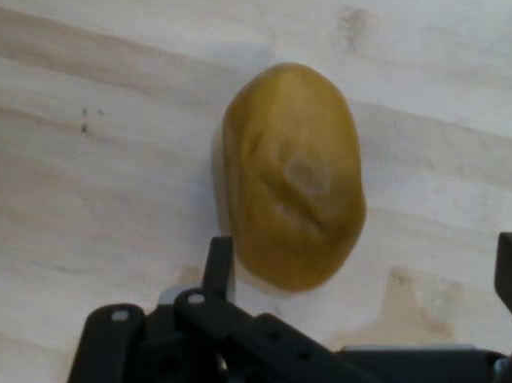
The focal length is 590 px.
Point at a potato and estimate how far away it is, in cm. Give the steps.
Position in the image: (289, 139)
Edges: (280, 64), (305, 288)
Size in pixels = sqrt((305 - 280)**2 + (288 - 64)**2) = 225 px
True size ~ 8.9 cm
Distance = focal length * true size / size in pixels = 590 * 8.9 / 225 = 23.3 cm
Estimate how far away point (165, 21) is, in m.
0.297
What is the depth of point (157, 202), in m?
0.270
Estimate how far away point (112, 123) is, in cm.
28.0
